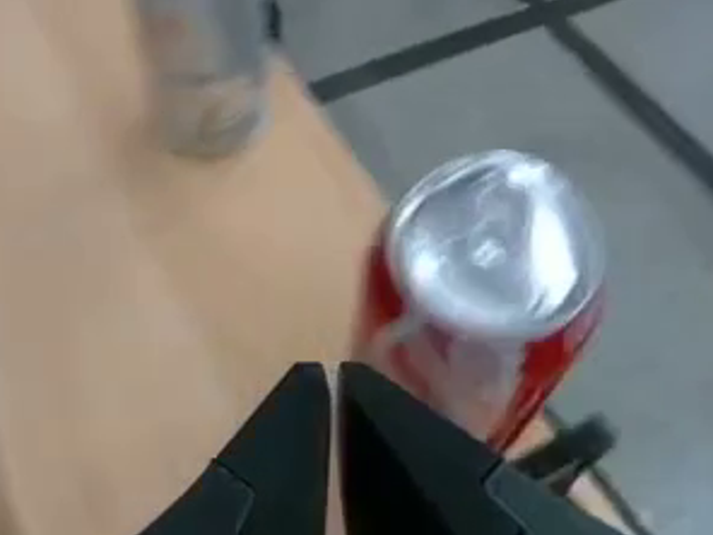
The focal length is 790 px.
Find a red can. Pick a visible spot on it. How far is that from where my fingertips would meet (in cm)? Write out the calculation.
Where the fingertips would meet: at (346, 403), depth ≈ 10.9 cm
Red can: at (485, 261), depth ≈ 19.3 cm
Forward = object depth - fingertip depth = 19.3 - 10.9 = 8.4 cm
Right of the fingertips ≈ 4.2 cm
Down from the fingertips ≈ -2.1 cm
Distance = √(forward² + right² + down²) = √(8.4² + 4.2² + (-2.1)²) = 9.6 cm
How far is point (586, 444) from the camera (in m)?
0.264
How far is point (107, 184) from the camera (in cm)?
36.8
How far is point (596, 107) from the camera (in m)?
1.746
